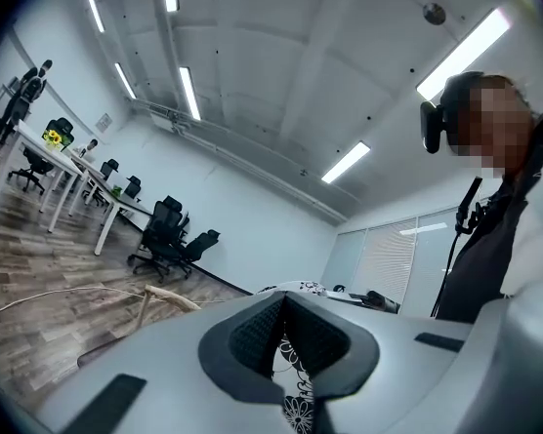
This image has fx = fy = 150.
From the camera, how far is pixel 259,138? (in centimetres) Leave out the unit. 381.2
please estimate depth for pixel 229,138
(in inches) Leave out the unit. 148.4
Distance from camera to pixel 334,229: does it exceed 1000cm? No.
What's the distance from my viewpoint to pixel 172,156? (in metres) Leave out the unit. 3.688
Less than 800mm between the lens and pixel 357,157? No.
